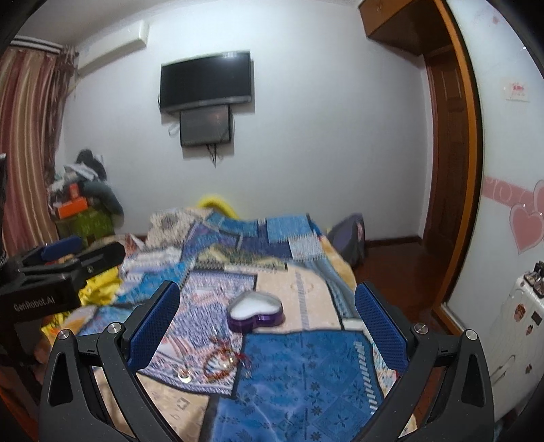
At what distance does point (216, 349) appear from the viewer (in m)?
0.289

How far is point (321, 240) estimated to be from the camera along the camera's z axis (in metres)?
0.842

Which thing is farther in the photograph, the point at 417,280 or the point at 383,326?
the point at 417,280

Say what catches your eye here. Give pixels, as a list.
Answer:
- red beaded bracelet (219,366)
- purple heart-shaped box (256,311)

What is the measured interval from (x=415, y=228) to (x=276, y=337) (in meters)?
2.171

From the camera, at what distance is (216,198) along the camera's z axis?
1.631 metres

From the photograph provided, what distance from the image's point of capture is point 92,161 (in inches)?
54.23

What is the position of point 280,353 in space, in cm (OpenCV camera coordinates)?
(2.4, 19.1, 27.1)

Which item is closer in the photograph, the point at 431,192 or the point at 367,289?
the point at 367,289

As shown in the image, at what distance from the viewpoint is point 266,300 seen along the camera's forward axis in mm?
381

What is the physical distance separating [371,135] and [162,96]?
1721 mm

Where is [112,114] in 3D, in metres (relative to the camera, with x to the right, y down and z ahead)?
(-1.373, -0.993, 1.328)

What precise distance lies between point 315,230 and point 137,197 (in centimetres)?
152.5

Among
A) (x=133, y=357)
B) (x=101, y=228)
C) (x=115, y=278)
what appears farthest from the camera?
(x=101, y=228)

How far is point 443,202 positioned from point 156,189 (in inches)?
100.34

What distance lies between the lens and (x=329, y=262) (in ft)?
2.290

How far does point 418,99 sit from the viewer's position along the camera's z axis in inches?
53.23

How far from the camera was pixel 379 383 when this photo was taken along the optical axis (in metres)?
0.195
